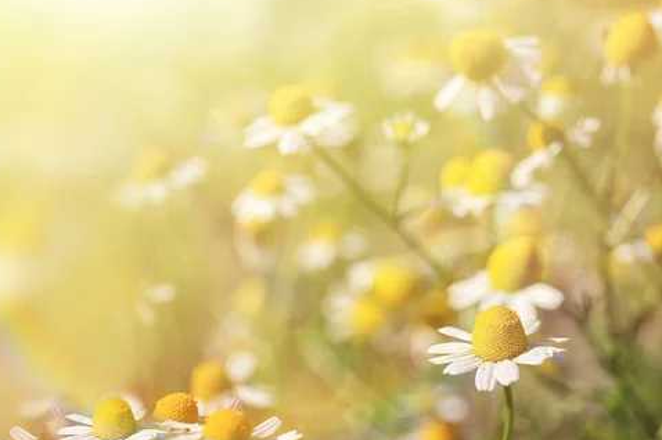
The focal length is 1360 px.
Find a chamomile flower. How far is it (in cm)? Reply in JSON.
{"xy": [493, 349], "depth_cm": 20.7}
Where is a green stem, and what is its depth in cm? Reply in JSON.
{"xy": [382, 215], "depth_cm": 26.0}
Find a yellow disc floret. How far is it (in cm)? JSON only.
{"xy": [499, 335], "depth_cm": 20.7}
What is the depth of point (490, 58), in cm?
25.8
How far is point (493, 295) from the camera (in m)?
0.259
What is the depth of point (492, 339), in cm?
20.7
